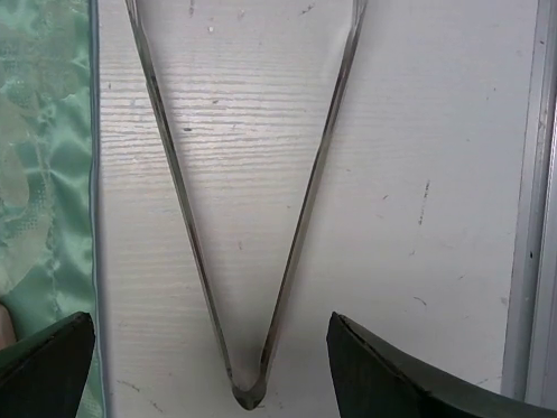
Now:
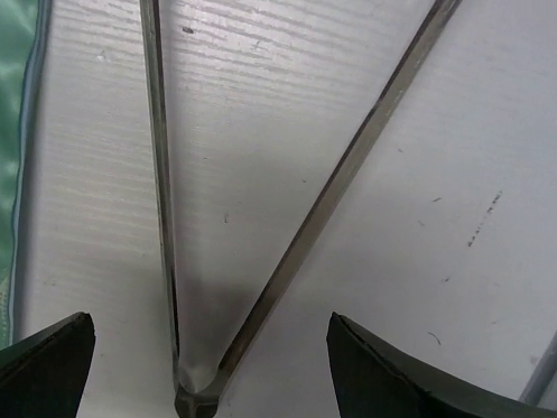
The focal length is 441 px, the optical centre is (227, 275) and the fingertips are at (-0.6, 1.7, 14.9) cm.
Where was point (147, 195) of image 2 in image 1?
[182, 243]
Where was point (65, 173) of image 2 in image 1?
[123, 240]
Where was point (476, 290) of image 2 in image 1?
[438, 255]
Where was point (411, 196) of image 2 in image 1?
[366, 199]
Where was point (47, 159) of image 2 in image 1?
[110, 236]
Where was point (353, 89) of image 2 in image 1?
[304, 138]
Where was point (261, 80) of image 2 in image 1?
[242, 148]
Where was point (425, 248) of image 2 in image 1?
[388, 233]
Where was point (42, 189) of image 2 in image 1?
[109, 257]
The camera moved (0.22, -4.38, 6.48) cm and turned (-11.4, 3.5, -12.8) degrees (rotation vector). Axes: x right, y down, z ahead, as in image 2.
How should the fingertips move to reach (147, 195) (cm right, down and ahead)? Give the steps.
Same point in image 1: (182, 243)
Lens distortion: small
With the camera's turn undone = (182, 243) rotated by (11.4, -3.5, 12.8) degrees = (171, 140)
Parallax in y = 140 - 195 = -55 px
Pixels from centre = 140 - 275 = -135 px
Depth = (focal length × move down - pixels from centre × move ahead) / parallax = (441 × (-4.38) - (-135) × 6.48) / (-55) = (-1931.58 - (-874.8)) / (-55) = -1056.78 / (-55) = 19.2 cm
Right of the camera = (x - centre x) × depth / focal length = (147 - 227) × 19.2 / 441 = -3.5 cm
Down from the camera = (y - centre y) × depth / focal length = (195 - 275) × 19.2 / 441 = -3.5 cm
Offset = (right, down, depth) - fingertips = (-3.5, -3.5, 19.2) - (-0.6, 1.7, 14.9) = (-2.9, -5.2, 4.3) cm
Would closing now pinch that exact spot? no
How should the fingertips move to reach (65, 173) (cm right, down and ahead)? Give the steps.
Same point in image 1: (123, 240)
Lens distortion: small
With the camera's turn undone = (123, 240) rotated by (11.4, -3.5, 12.8) degrees = (110, 121)
Parallax in y = 121 - 173 = -52 px
Pixels from centre = 121 - 275 = -154 px
Depth = (focal length × move down - pixels from centre × move ahead) / parallax = (441 × (-4.38) - (-154) × 6.48) / (-52) = (-1931.58 - (-997.92)) / (-52) = -933.66 / (-52) = 18.0 cm
Right of the camera = (x - centre x) × depth / focal length = (65 - 227) × 18.0 / 441 = -6.6 cm
Down from the camera = (y - centre y) × depth / focal length = (173 - 275) × 18.0 / 441 = -4.2 cm
Offset = (right, down, depth) - fingertips = (-6.6, -4.2, 18.0) - (-0.6, 1.7, 14.9) = (-6.0, -5.9, 3.1) cm
Would closing now pinch that exact spot? no
